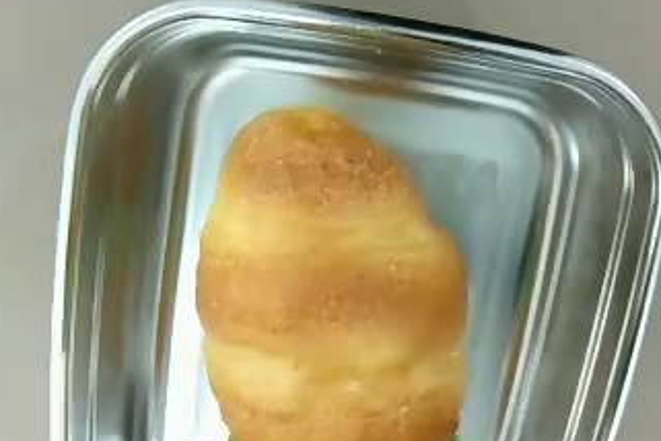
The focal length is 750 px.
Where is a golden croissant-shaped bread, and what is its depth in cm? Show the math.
Pixel: (332, 285)
Endpoints: (209, 364), (464, 364)
Size in the image = 464 - 209 = 255 px
True size ≈ 3.8 cm
Depth = focal length × true size / size in the image = 750 × 3.8 / 255 = 11.2 cm
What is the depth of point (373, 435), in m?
0.101
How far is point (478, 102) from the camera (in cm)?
19.4
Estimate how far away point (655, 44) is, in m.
0.194
